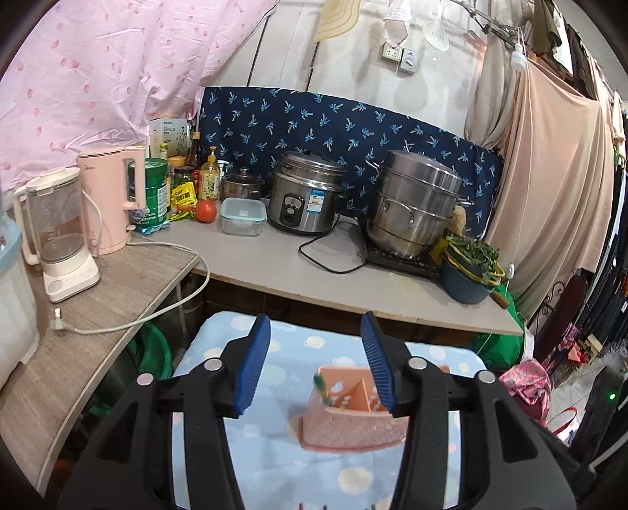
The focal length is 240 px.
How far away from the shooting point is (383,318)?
604 mm

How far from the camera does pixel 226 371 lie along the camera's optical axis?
74 mm

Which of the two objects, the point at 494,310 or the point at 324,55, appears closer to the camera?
the point at 494,310

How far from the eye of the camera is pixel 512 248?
2.807ft

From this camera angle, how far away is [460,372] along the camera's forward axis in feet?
1.43

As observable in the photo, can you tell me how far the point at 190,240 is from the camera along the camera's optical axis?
62.4 cm

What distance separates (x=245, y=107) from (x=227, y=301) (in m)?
0.80

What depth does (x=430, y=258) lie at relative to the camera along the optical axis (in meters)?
0.79

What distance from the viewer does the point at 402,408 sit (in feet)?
0.20

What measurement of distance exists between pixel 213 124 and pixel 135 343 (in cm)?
93.7

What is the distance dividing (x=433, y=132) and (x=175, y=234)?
106.0 cm

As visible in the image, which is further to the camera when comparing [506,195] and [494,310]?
[506,195]

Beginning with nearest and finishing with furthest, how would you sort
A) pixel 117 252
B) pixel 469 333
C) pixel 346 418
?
pixel 346 418 → pixel 117 252 → pixel 469 333

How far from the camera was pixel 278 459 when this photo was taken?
0.781ft

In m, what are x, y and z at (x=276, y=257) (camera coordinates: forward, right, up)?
(0.660, -0.104, -0.007)

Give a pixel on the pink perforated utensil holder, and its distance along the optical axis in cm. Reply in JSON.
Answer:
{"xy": [349, 412], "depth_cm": 20.1}

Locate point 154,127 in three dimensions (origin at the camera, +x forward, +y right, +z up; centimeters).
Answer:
(67.8, -61.6, 48.6)

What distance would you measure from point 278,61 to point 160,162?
0.75m

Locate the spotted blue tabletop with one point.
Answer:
(220, 341)
